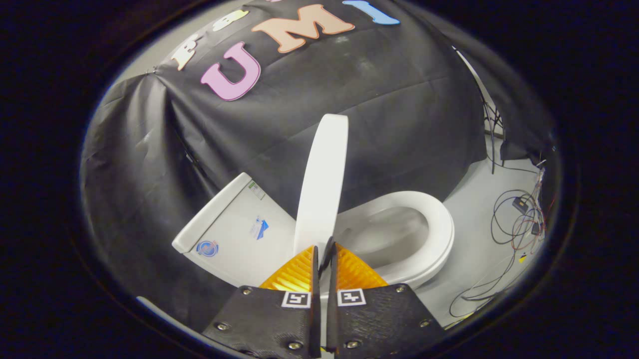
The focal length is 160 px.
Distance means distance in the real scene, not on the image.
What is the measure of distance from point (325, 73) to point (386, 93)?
24.7cm

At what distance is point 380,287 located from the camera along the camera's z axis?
0.067m

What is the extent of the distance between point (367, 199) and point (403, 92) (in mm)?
595

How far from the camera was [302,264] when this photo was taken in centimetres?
10.6

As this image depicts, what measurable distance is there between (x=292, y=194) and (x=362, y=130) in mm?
504

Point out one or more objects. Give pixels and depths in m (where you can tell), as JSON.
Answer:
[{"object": "black cloth wall", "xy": [389, 114], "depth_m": 0.548}, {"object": "toilet seat", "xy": [439, 234]}, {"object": "toilet lid", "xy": [322, 179]}, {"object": "pale floor", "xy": [474, 209]}, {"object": "cistern", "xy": [234, 234], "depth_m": 0.342}]

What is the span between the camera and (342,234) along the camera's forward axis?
1.671ft

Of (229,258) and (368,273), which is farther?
(229,258)

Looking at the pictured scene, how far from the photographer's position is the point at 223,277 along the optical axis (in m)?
0.278

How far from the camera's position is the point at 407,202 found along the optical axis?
0.439 meters

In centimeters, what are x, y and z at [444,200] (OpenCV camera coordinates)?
(72.1, 10.1, 78.5)

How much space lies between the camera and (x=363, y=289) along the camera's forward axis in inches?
2.65

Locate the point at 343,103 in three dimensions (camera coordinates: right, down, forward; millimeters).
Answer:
(75, -365, 553)

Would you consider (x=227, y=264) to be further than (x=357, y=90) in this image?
No

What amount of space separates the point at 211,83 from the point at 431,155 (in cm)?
115.3

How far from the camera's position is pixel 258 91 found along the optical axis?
0.551 metres

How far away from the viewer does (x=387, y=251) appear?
0.469m

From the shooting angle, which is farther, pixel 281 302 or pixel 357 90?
pixel 357 90
